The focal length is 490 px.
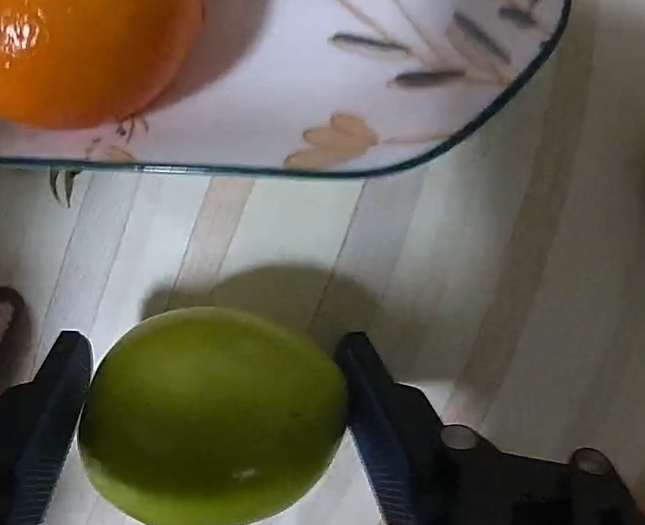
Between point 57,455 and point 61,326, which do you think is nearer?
point 57,455

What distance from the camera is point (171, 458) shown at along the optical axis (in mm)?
87

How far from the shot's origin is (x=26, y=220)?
0.446ft

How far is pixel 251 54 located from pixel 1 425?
10.7 centimetres

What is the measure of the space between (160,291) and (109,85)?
0.206 ft

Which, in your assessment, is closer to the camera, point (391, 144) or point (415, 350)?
point (391, 144)

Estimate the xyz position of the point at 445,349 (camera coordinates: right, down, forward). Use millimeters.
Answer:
(34, 24, 130)

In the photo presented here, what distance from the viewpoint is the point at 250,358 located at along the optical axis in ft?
0.315

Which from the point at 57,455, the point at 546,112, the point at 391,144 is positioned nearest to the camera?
the point at 57,455

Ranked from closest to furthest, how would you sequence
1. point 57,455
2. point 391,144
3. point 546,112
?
1. point 57,455
2. point 391,144
3. point 546,112

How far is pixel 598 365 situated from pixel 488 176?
65 mm

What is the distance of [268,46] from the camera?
121 mm

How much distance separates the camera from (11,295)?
0.137 metres

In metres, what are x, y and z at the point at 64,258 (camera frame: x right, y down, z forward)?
(-0.079, 0.000, 0.136)

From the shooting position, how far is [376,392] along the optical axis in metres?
0.099

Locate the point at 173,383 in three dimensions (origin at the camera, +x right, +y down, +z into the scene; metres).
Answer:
(-0.028, 0.024, 0.090)

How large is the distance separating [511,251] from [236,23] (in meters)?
0.097

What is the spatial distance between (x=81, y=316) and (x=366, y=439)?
0.304 feet

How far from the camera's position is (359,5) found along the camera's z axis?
119 mm

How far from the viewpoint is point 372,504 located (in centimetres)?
13.3

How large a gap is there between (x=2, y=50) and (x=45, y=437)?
0.079 meters

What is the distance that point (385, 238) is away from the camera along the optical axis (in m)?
0.129
